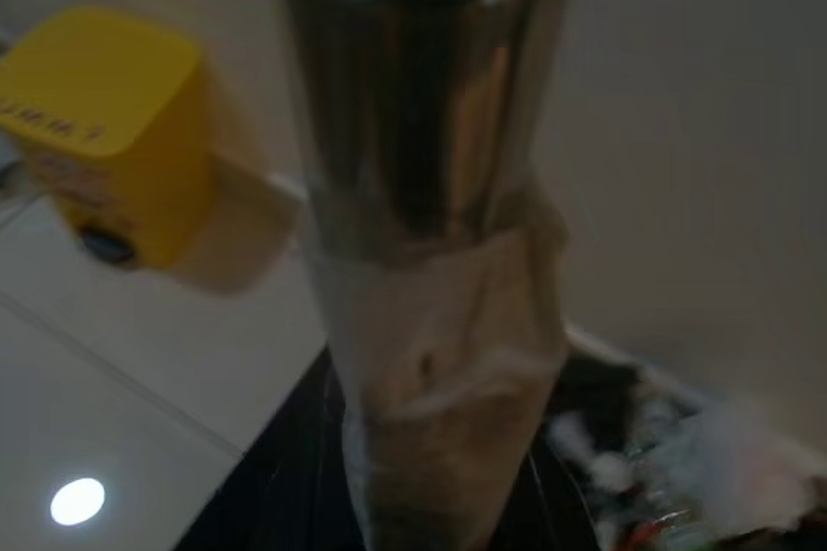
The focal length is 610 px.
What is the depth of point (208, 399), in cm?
86.8
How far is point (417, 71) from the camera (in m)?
0.117
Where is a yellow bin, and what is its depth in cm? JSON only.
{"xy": [119, 181], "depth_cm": 78.6}
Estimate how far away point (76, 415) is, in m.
0.844
